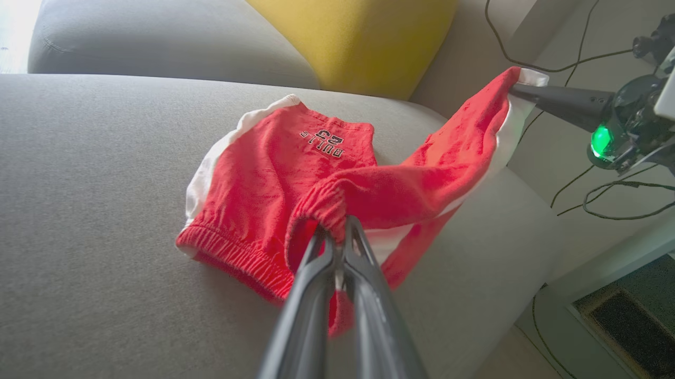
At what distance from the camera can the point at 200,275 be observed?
7.28 inches

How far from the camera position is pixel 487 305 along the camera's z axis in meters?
0.290

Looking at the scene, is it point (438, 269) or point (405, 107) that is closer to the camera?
point (438, 269)

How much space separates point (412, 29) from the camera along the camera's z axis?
0.640 m

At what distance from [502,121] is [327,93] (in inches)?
14.09

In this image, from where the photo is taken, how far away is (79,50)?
1.343ft

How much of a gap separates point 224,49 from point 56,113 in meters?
0.380

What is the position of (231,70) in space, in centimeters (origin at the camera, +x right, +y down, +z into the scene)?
(-22.0, -23.5, 54.8)

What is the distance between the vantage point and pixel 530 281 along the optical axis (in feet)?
1.166

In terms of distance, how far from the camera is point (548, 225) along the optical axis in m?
0.486

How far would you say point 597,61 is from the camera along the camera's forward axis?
2.072 ft

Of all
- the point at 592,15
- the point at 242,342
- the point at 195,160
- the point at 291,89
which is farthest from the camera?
the point at 592,15

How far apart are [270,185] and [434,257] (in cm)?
20.0

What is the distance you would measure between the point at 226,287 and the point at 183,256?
0.132 feet

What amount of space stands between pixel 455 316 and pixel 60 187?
0.371 meters

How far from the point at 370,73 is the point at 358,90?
5.5cm

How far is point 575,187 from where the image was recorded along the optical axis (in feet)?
2.271

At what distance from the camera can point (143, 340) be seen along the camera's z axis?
14.9cm

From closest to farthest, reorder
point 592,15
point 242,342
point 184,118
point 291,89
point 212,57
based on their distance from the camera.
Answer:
point 242,342, point 184,118, point 291,89, point 212,57, point 592,15

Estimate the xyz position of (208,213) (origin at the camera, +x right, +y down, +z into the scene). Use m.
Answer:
(-0.088, 0.023, 0.179)

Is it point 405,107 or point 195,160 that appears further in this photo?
point 405,107

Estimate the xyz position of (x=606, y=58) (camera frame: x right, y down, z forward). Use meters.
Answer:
(0.698, -0.315, 0.617)
